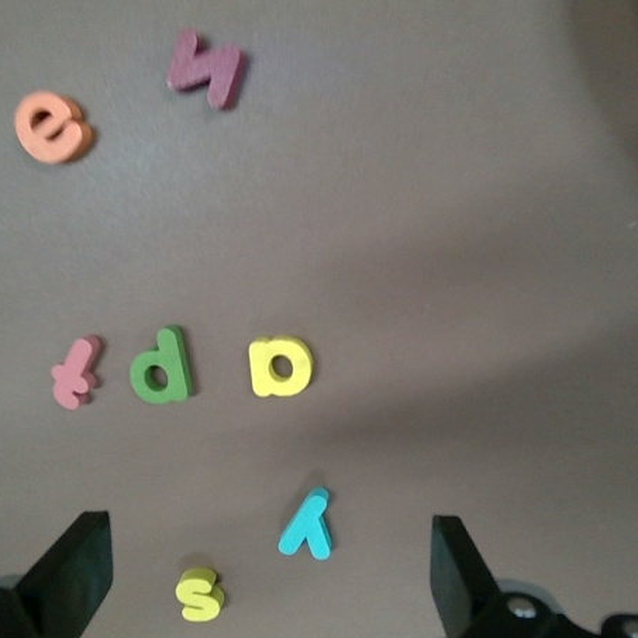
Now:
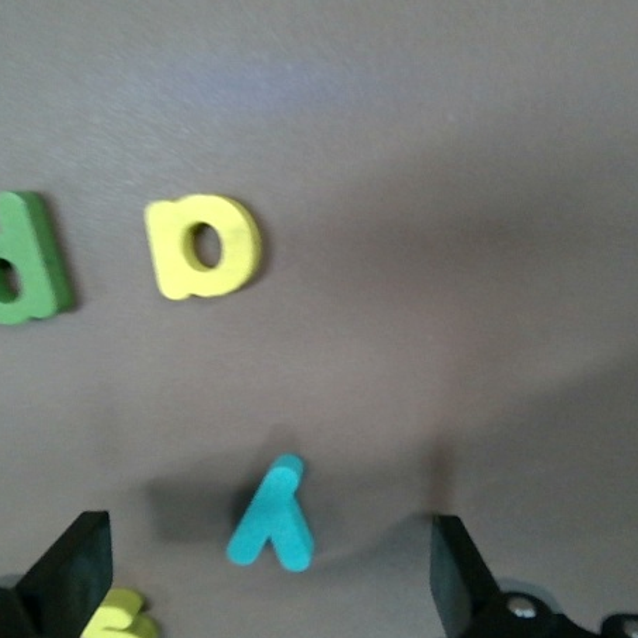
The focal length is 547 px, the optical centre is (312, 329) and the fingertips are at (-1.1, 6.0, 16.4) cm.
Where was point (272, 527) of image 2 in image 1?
[307, 532]
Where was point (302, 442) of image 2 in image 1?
[330, 480]
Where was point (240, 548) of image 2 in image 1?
[286, 544]
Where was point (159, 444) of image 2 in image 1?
[239, 479]
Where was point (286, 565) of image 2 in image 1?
[315, 555]
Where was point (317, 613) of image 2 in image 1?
[333, 586]
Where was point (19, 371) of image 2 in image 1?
[155, 429]
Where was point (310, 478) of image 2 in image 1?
[334, 502]
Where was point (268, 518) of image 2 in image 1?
[305, 527]
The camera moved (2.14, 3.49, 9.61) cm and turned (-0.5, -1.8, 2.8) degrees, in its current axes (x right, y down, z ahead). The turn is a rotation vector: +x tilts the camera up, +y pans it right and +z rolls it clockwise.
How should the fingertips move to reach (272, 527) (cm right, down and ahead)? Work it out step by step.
Match in image 1: (307, 532)
Lens distortion: small
Corrected for the turn = (307, 532) rotated by (0.5, 1.8, -2.8) degrees = (334, 526)
Parallax in x = 334 - 272 = 62 px
Pixels from centre = 334 - 312 = 22 px
Depth = (focal length * move right - pixels from centre * move ahead) / parallax = (547 * 2.14 - 22 * 9.61) / 62 = (1170.58 - 211.42) / 62 = 959.16 / 62 = 15.5 cm
Right of the camera = (x - centre x) * depth / focal length = (272 - 312) * 15.5 / 547 = -1.1 cm
Down from the camera = (y - centre y) * depth / focal length = (527 - 329) * 15.5 / 547 = 5.6 cm
From the fingertips = (right, down, depth) - fingertips = (-1.1, 5.6, 15.5) - (-1.1, 6.0, 16.4) = (0.0, -0.4, -0.9) cm
Would closing now pinch that exact spot? yes
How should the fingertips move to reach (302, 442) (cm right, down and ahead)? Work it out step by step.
Match in image 1: (330, 480)
Lens distortion: small
Corrected for the turn = (330, 480) rotated by (0.5, 1.8, -2.8) degrees = (354, 474)
Parallax in x = 354 - 302 = 52 px
Pixels from centre = 354 - 312 = 42 px
Depth = (focal length * move right - pixels from centre * move ahead) / parallax = (547 * 2.14 - 42 * 9.61) / 52 = (1170.58 - 403.62) / 52 = 766.96 / 52 = 14.7 cm
Right of the camera = (x - centre x) * depth / focal length = (302 - 312) * 14.7 / 547 = -0.3 cm
Down from the camera = (y - centre y) * depth / focal length = (442 - 329) * 14.7 / 547 = 3.0 cm
From the fingertips = (right, down, depth) - fingertips = (-0.3, 3.0, 14.7) - (-1.1, 6.0, 16.4) = (0.8, -3.0, -1.7) cm
Would closing now pinch that exact spot? no
